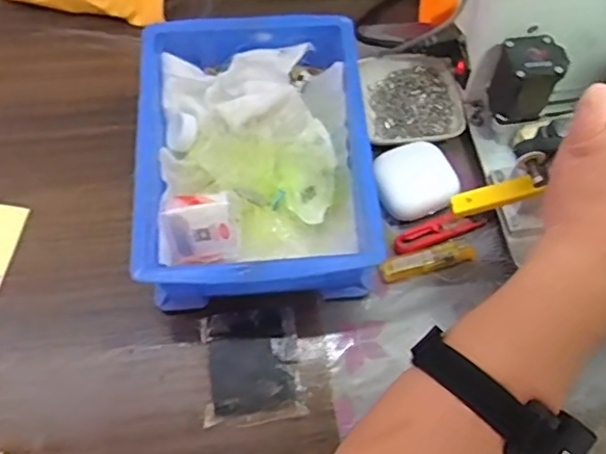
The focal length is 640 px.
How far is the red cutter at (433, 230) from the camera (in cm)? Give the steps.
Opposite edges: (395, 253), (484, 219)
Actual size across the view ≈ 7.9 cm
Size in the image = sqrt((484 - 395)^2 + (253 - 219)^2) = 95 px
Depth = focal length * actual size / size in the image = 640 * 7.9 / 95 = 53.2 cm
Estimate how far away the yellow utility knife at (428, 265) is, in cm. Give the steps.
Opposite edges: (380, 273), (474, 249)
Actual size across the view ≈ 7.9 cm
Size in the image = sqrt((474 - 380)^2 + (273 - 249)^2) = 97 px
Depth = focal length * actual size / size in the image = 640 * 7.9 / 97 = 52.1 cm
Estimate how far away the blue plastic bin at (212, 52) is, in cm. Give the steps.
Opposite edges: (258, 17), (258, 294)
Actual size across the view ≈ 22.9 cm
Size in the image = 294 - 17 = 277 px
Depth = focal length * actual size / size in the image = 640 * 22.9 / 277 = 52.9 cm
